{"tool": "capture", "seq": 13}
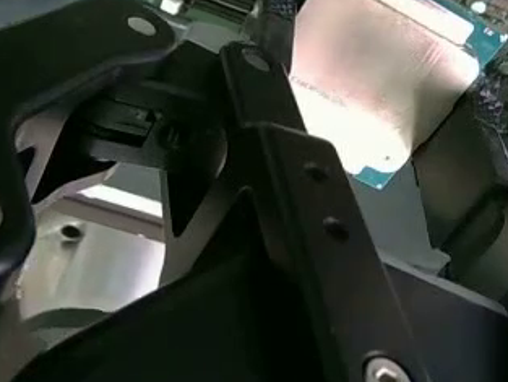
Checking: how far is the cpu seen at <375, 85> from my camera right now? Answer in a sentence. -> The picture puts the cpu seen at <375, 85> at a depth of 143 millimeters.
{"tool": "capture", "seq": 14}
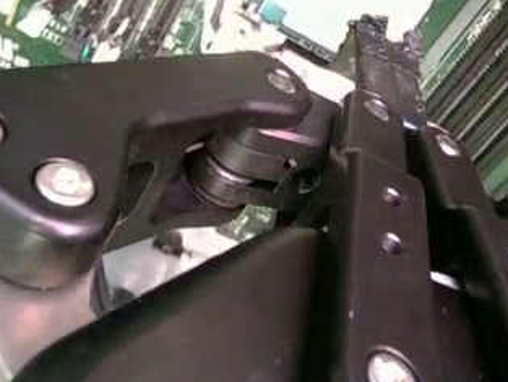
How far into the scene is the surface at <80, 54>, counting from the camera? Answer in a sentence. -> The surface at <80, 54> lies at roughly 207 millimeters from the camera.
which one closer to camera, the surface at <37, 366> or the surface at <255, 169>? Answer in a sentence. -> Of the two, the surface at <37, 366> and the surface at <255, 169>, the one nearest the camera is the surface at <37, 366>.
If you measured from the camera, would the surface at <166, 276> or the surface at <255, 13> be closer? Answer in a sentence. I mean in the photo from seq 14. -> When the surface at <166, 276> and the surface at <255, 13> are compared by distance to the camera, the closer is the surface at <255, 13>.
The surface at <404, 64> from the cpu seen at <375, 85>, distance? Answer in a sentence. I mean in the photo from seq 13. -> The surface at <404, 64> and the cpu seen at <375, 85> sit about 8 millimeters from each other.
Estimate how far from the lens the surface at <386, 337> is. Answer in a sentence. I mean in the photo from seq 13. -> The estimated depth of the surface at <386, 337> from the camera is 67 millimeters.
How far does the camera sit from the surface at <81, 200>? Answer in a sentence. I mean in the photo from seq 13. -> The camera sees the surface at <81, 200> at a depth of 242 millimeters.
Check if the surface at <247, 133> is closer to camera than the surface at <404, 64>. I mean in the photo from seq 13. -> Yes.
